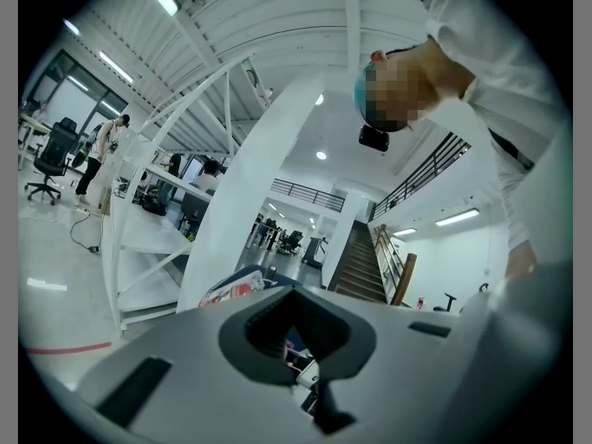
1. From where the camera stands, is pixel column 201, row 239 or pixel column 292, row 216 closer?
pixel column 201, row 239
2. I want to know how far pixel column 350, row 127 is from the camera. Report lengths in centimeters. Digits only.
398.7
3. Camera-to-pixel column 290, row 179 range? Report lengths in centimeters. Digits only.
648.1
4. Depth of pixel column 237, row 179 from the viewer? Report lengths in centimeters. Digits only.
71.3
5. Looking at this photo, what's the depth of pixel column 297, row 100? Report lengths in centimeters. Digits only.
80.1
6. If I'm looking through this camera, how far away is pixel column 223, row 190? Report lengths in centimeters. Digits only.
70.6
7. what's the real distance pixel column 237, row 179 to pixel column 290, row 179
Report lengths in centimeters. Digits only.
607.4
